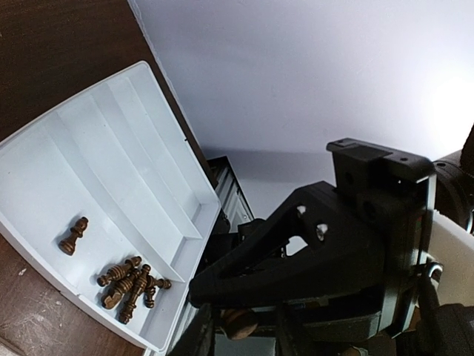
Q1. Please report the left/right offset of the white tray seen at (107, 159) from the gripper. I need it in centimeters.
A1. Left: 16.6 cm

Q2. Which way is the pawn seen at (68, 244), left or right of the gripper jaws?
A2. Left

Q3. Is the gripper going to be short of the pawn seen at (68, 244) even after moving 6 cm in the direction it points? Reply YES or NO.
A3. YES

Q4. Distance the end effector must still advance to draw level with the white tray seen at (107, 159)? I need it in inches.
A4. 7.6 in

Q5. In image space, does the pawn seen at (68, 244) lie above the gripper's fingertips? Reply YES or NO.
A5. YES

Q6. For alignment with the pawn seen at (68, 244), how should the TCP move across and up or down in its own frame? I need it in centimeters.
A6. Left: 16.6 cm and down: 4.2 cm

